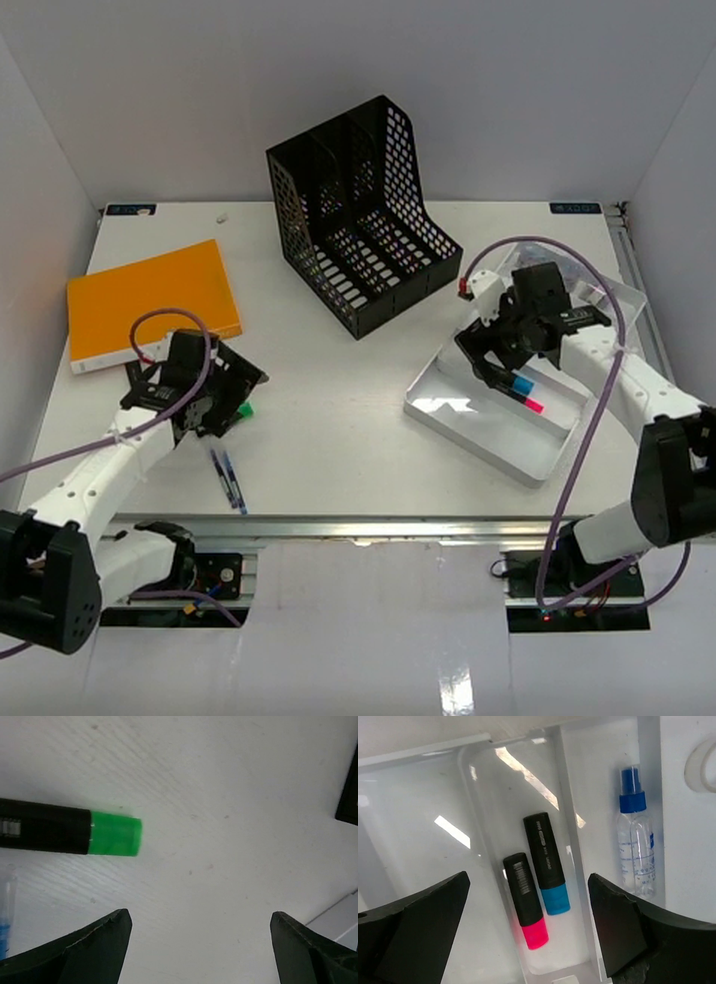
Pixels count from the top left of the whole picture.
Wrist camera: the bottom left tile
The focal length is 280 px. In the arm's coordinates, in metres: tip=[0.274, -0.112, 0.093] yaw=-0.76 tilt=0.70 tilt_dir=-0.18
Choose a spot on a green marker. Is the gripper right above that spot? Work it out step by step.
Green marker: pixel (64, 833)
Going straight down, the gripper lands at: (141, 863)
Offset right in the picture ≈ -0.046 m
Offset up in the picture ≈ 0.037 m
Picture right, in the arm's axes = (cos(yaw), sin(yaw)) = (cos(-0.76), sin(-0.76)) = (0.725, -0.689)
Picture up, in the arm's axes = (-sin(yaw), cos(yaw)) = (0.689, 0.725)
Move = offset right · picture right + offset up · picture up = -0.046 · (0.725, -0.689) + 0.037 · (0.689, 0.725) = (-0.008, 0.059) m
Goal = tip + move = (0.274, -0.112) + (-0.008, 0.059) = (0.266, -0.053) m
Distance to move = √((-0.008)² + 0.059²) = 0.060 m
Lined up (within 0.02 m)? 0.060 ≥ 0.02, so no
